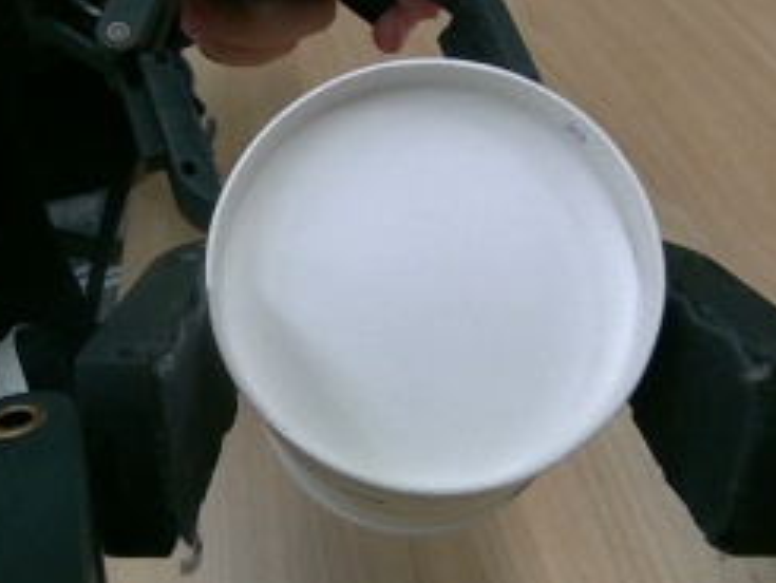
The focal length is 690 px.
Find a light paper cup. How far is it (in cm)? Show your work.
Location: (438, 255)
Opposite edges: (245, 392), (628, 169)
Apparent size = √((628 − 245)² + (392 − 169)²) = 443 px
True size ≈ 5.2 cm
Depth = focal length × true size / apparent size = 690 × 5.2 / 443 = 8.1 cm
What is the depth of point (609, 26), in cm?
37.6
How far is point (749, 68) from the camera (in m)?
0.32
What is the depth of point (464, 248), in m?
0.08
